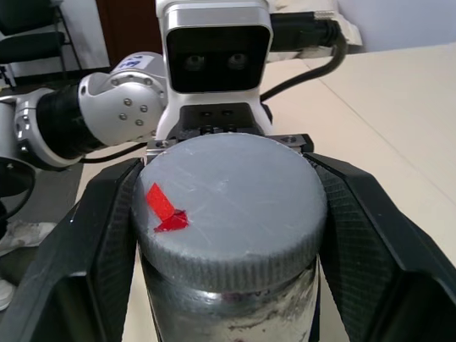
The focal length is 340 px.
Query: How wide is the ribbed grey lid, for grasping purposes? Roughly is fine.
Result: 42 mm
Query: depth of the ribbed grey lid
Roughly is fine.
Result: 75 mm
